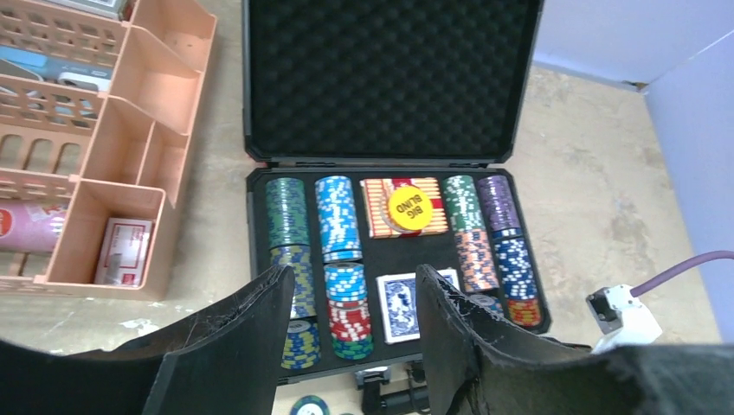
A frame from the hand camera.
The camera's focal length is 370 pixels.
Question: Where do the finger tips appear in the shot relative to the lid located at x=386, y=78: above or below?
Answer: In the shot, the finger tips are below the lid located at x=386, y=78.

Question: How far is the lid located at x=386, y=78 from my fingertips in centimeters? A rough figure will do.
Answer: 32 cm away.

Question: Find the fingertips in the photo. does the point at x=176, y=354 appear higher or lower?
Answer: In the photo, the point at x=176, y=354 appears lower than the fingertips.

